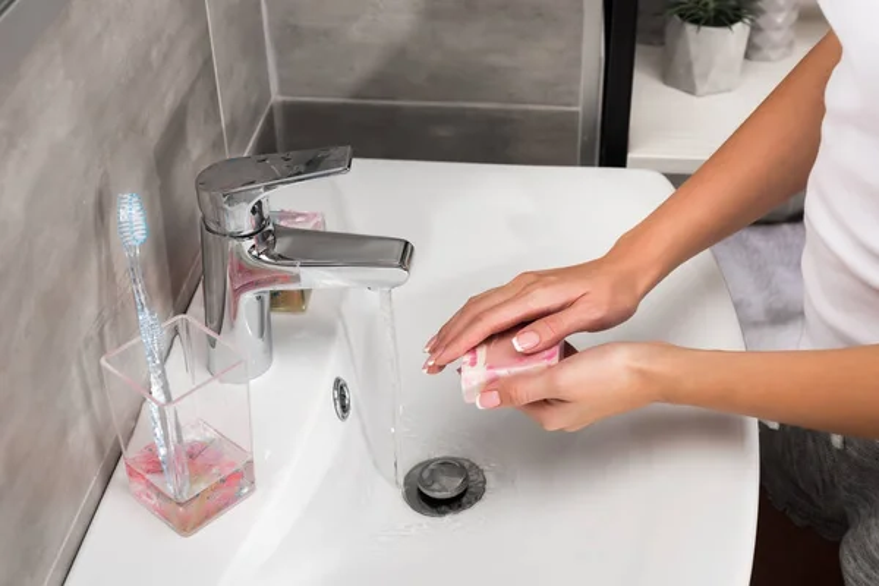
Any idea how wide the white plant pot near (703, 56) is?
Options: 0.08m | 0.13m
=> 0.08m
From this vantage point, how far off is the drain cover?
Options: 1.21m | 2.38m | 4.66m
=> 1.21m
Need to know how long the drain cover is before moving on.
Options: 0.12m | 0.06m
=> 0.06m
